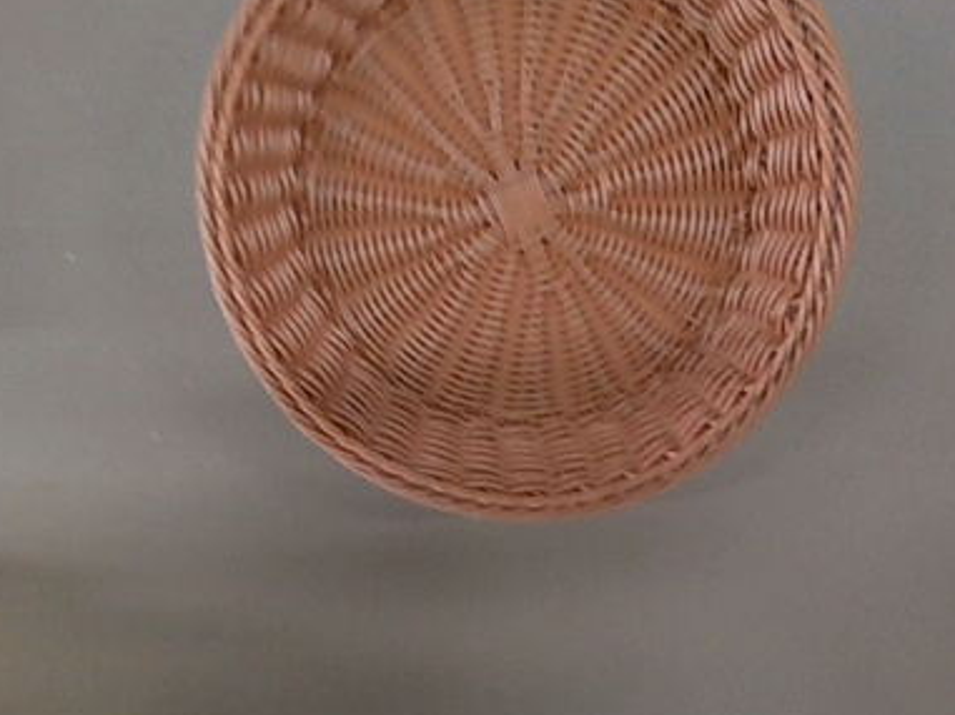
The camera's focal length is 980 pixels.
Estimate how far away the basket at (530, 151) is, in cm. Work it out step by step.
Actual span ~ 28.8 cm
Edge pixels: (201, 203), (850, 203)
Apparent span = 850 - 201 = 649 px
Distance from the camera = focal length * actual span / apparent span = 980 * 28.8 / 649 = 43.5 cm
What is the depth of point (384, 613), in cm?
56.0
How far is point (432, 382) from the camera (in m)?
0.502
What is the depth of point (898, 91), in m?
0.465
